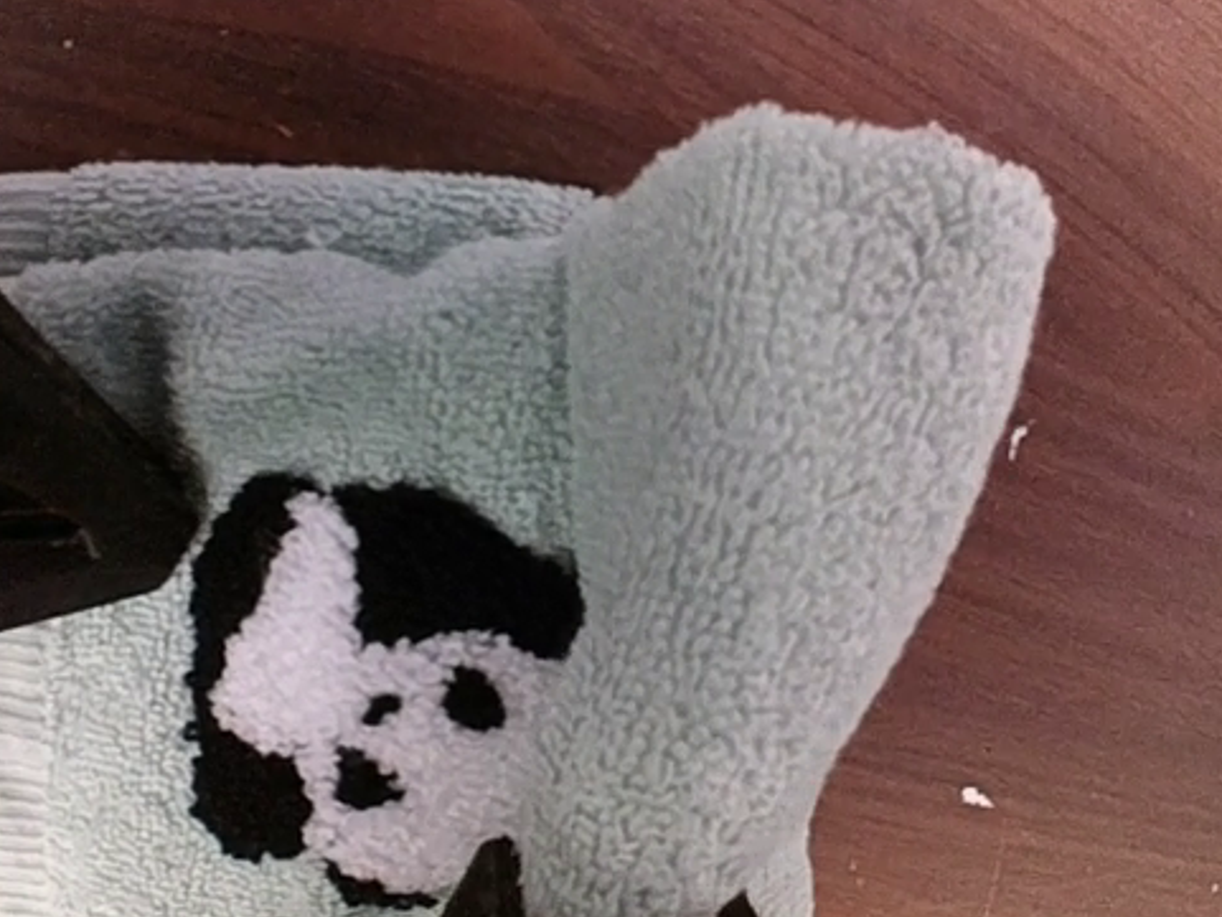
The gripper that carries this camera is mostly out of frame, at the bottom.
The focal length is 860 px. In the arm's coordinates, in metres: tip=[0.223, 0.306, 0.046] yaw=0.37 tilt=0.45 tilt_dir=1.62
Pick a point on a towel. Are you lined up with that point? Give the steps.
Towel: at (682, 417)
Where the gripper would land: (598, 875)
Gap right in the image ≈ 0.005 m
Gap up in the image ≈ 0.054 m
Image right, in the arm's axes = (cos(yaw), sin(yaw)) = (cos(0.37), sin(0.37)) = (0.932, 0.362)
Image up, in the arm's axes = (-sin(yaw), cos(yaw)) = (-0.362, 0.932)
Move = gap right × image right + gap up × image up = 0.005 × (0.932, 0.362) + 0.054 × (-0.362, 0.932) = (-0.015, 0.052) m
Goal = tip + move = (0.223, 0.306) + (-0.015, 0.052) = (0.208, 0.358) m
Length of the move = √((-0.015)² + 0.052²) = 0.054 m
Lined up (within 0.02 m)? 0.054 ≥ 0.02, so no
